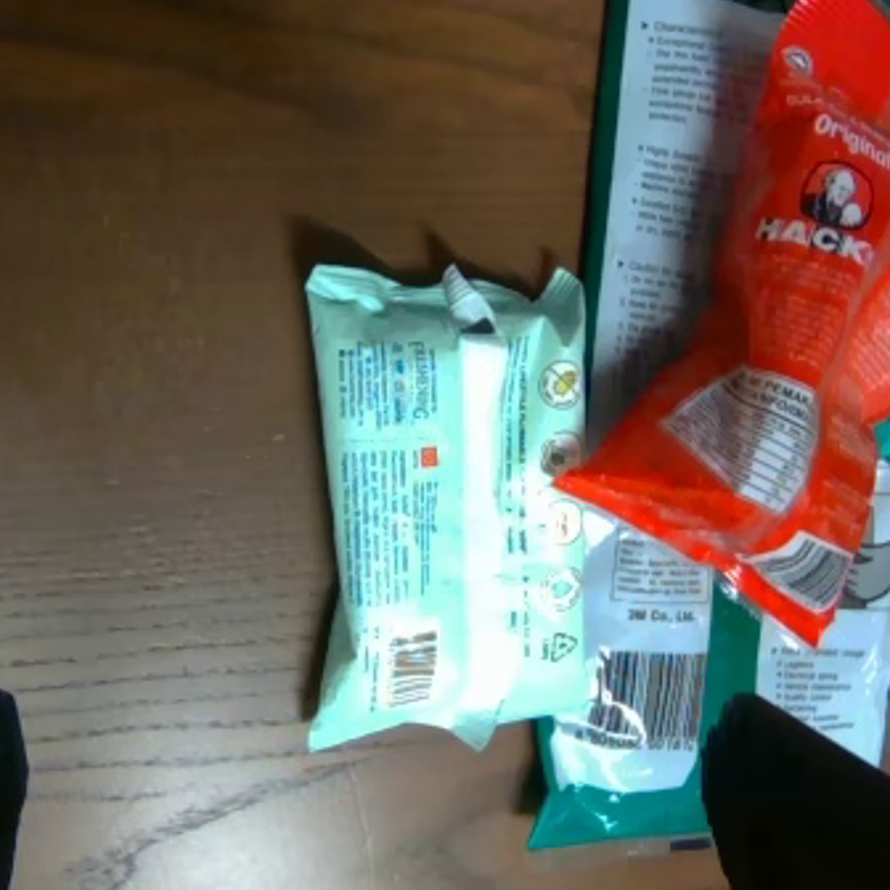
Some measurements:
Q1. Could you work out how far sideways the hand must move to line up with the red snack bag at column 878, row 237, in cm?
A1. 12.9 right

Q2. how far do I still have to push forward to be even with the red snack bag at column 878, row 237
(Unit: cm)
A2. 14.2

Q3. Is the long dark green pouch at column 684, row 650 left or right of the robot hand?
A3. right

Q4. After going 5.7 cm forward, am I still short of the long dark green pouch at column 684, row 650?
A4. Yes

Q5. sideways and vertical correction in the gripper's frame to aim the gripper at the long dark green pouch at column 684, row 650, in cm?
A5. 10.1 right and 10.4 down

